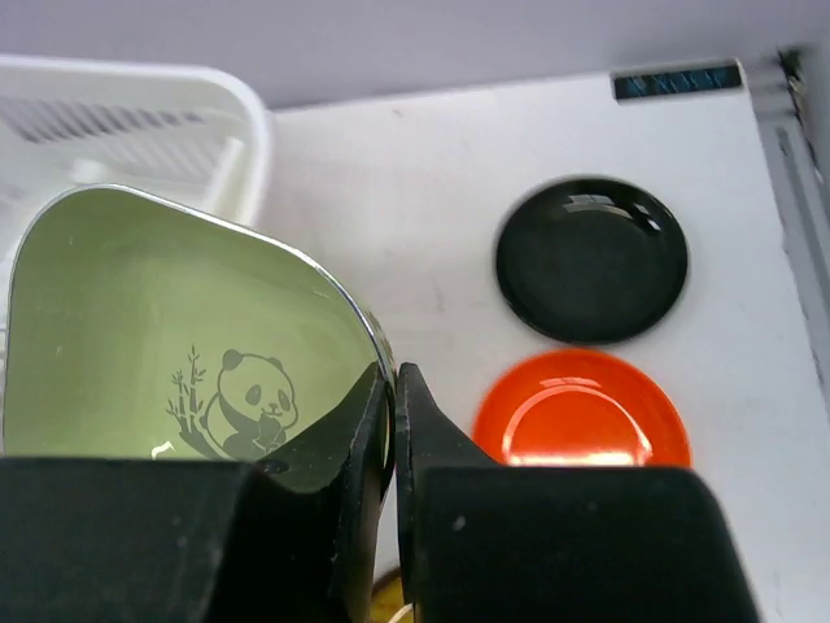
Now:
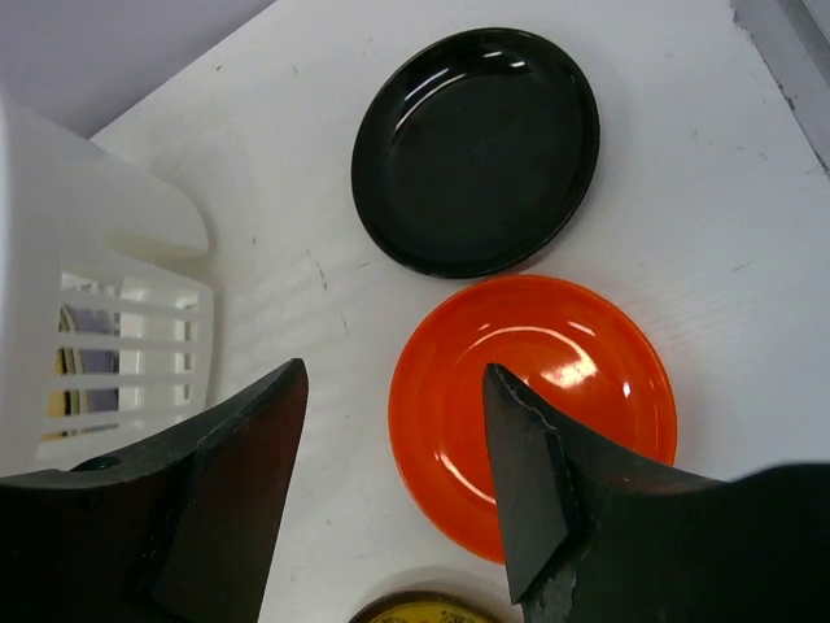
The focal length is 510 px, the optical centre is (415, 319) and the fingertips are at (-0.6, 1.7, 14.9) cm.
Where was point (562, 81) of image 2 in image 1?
[675, 250]
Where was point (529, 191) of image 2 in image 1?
[628, 303]
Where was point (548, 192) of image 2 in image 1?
[641, 309]
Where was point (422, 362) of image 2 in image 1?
[513, 384]
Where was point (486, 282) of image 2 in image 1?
[579, 349]
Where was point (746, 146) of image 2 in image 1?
[773, 329]
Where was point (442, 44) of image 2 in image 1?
[614, 183]
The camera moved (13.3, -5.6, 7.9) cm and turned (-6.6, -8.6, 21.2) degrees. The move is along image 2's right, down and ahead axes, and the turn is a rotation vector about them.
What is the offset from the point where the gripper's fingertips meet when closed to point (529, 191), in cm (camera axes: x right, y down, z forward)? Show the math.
Match in image 1: (628, 303)
Lens distortion: small
Without the rotation = (628, 303) rotated by (6.6, 8.6, -21.2) degrees = (694, 143)
Disparity in x = 694 - 529 = 165 px
Pixels from centre = 694 - 415 = 279 px
Depth = (focal length * move right - pixels from centre * move ahead) / disparity = (510 * 13.3 - 279 * 7.9) / 165 = (6783 - 2204.1) / 165 = 4578.9 / 165 = 27.8 cm
Right of the camera = (x - centre x) * depth / focal length = (529 - 415) * 27.8 / 510 = 6.2 cm
Down from the camera = (y - centre y) * depth / focal length = (191 - 319) * 27.8 / 510 = -7.0 cm
From the fingertips = (right, down, depth) - fingertips = (6.2, -7.0, 27.8) - (-0.6, 1.7, 14.9) = (6.8, -8.7, 12.9) cm
Between the fingers? no
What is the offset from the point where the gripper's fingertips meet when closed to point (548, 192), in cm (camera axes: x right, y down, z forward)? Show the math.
Match in image 1: (641, 309)
Lens distortion: small
Without the rotation = (641, 309) rotated by (6.6, 8.6, -21.2) degrees = (711, 143)
Disparity in x = 711 - 548 = 163 px
Pixels from centre = 711 - 415 = 296 px
Depth = (focal length * move right - pixels from centre * move ahead) / disparity = (510 * 13.3 - 296 * 7.9) / 163 = (6783 - 2338.4) / 163 = 4444.6 / 163 = 27.3 cm
Right of the camera = (x - centre x) * depth / focal length = (548 - 415) * 27.3 / 510 = 7.1 cm
Down from the camera = (y - centre y) * depth / focal length = (192 - 319) * 27.3 / 510 = -6.8 cm
From the fingertips = (right, down, depth) - fingertips = (7.1, -6.8, 27.3) - (-0.6, 1.7, 14.9) = (7.7, -8.5, 12.4) cm
Between the fingers? no
